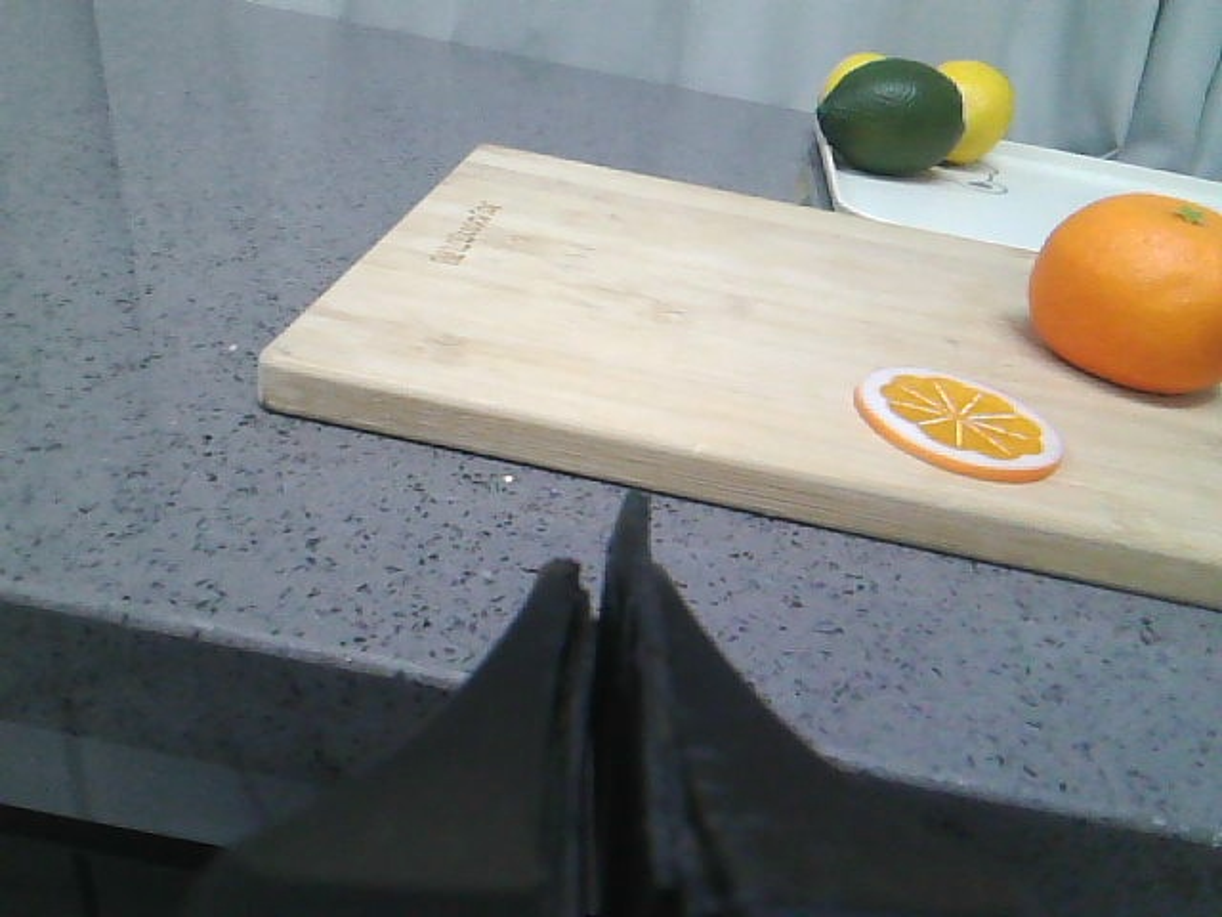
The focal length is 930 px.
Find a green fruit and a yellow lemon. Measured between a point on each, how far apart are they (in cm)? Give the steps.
Green fruit: at (892, 115), depth ≈ 55.0 cm
Yellow lemon: at (986, 90), depth ≈ 60.7 cm
Gap across the image ≈ 8.4 cm
Depth gap = 60.7 - 55.0 = 5.7 cm
Total distance = sqrt(gap across the image^2 + depth gap^2) = sqrt(8.4^2 + 5.7^2) = 10.2 cm
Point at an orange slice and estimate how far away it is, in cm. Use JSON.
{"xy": [951, 421], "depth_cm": 27.2}
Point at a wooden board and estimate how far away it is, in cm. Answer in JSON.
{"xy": [569, 316], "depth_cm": 30.3}
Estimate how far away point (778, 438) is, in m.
0.257
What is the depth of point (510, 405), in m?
0.249
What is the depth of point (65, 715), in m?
0.196
